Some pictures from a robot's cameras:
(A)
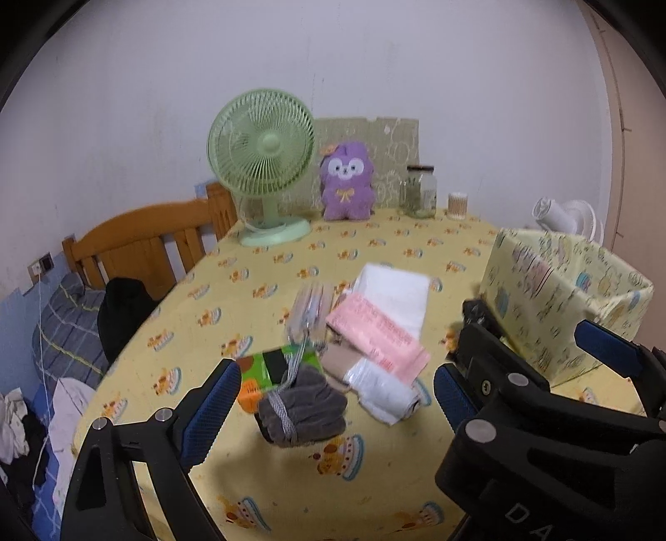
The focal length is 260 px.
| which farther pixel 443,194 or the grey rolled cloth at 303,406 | Pixel 443,194 |
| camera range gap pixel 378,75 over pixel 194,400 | 447 millimetres |
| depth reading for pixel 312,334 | 249 millimetres |
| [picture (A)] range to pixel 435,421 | 169 millimetres |
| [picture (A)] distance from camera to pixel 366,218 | 634 millimetres |
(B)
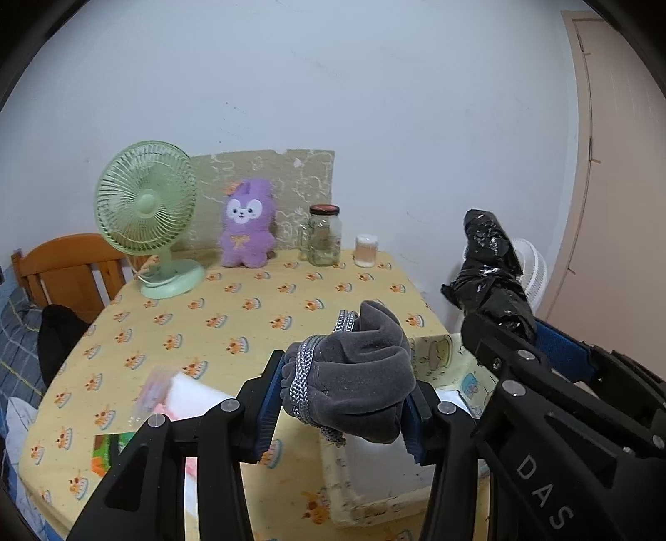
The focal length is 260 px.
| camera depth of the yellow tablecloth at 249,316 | 431 millimetres |
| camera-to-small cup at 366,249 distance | 616 millimetres |
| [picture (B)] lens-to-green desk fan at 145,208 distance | 333 millimetres |
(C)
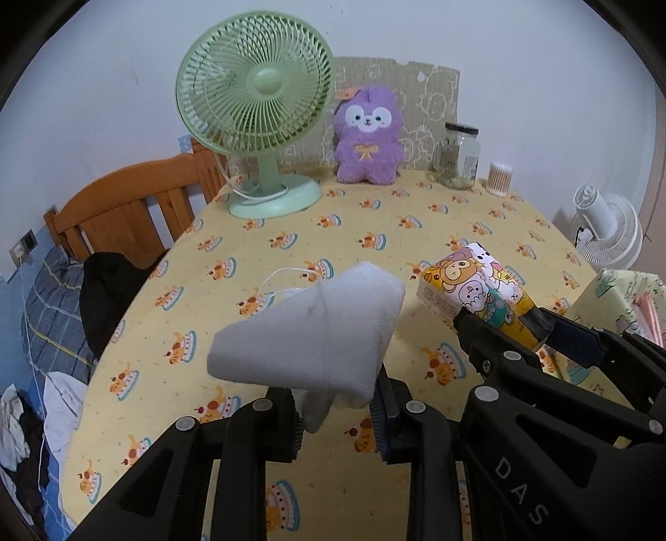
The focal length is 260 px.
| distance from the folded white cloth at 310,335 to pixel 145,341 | 242 millimetres |
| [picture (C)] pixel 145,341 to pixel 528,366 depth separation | 149 millimetres |
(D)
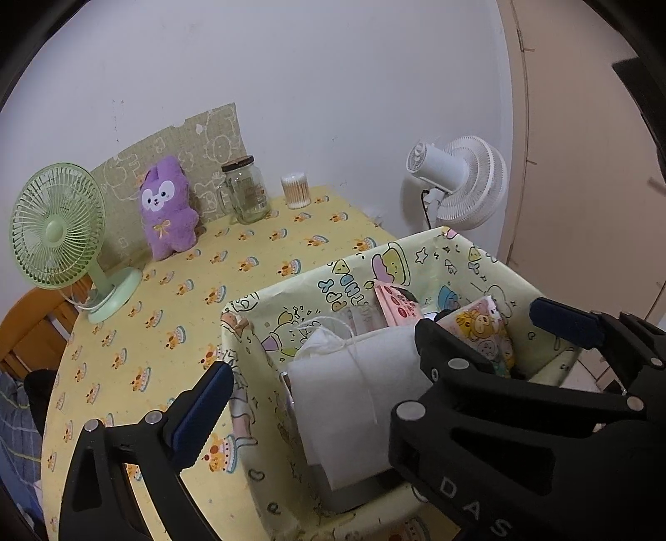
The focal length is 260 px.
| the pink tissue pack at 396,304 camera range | 175 millimetres |
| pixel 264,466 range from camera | 88 millimetres |
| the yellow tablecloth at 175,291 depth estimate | 374 millimetres |
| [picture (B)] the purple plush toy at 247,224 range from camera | 560 millimetres |
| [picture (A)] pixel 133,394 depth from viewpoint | 191 millimetres |
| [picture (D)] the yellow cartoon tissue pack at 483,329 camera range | 141 millimetres |
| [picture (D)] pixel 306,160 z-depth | 606 millimetres |
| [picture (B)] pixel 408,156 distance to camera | 629 millimetres |
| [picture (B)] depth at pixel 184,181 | 376 millimetres |
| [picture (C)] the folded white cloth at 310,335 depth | 72 millimetres |
